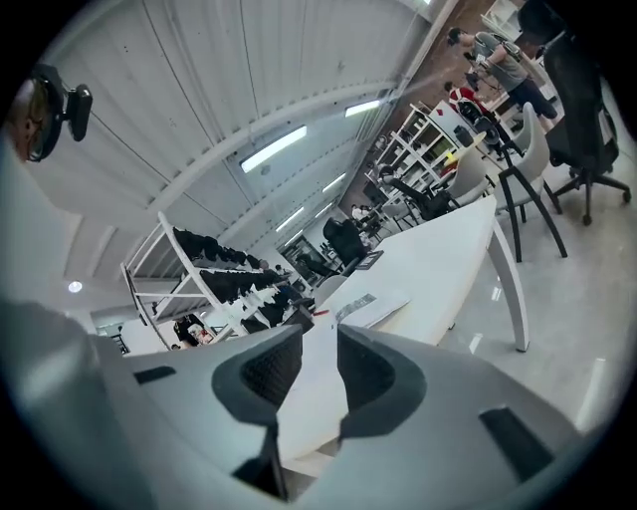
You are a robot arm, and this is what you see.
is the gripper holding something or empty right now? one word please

empty

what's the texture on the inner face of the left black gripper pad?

a fine bumpy grid

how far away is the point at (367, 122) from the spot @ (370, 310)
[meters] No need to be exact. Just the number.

4.7

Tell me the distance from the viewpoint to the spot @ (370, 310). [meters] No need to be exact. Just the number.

0.3

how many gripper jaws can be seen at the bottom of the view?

there are two gripper jaws.

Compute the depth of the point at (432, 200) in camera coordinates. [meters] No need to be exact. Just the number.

1.2

